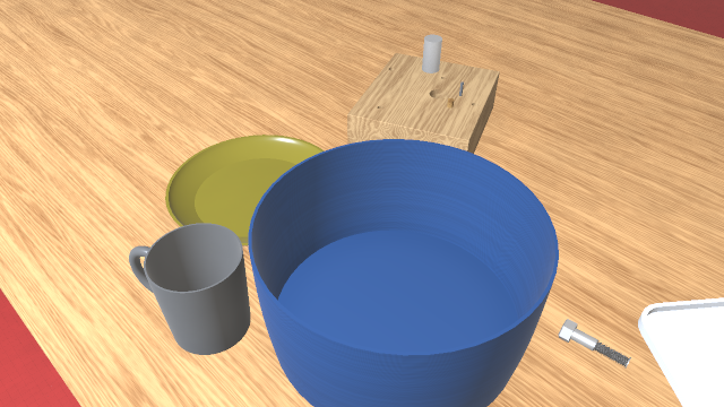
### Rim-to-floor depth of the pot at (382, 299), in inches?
Approx. 5 inches.

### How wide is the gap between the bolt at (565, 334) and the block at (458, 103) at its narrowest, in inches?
Approx. 10 inches.

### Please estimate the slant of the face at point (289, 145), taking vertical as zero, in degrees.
Approx. 54 degrees.

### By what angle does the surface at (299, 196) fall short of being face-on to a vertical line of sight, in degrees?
Approx. 89 degrees.

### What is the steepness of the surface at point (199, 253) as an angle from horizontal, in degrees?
Approx. 87 degrees.

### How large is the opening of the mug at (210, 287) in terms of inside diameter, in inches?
Approx. 3 inches.

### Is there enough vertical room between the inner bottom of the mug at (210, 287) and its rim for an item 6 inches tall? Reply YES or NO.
NO.

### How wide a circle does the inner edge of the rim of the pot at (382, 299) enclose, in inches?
Approx. 10 inches.

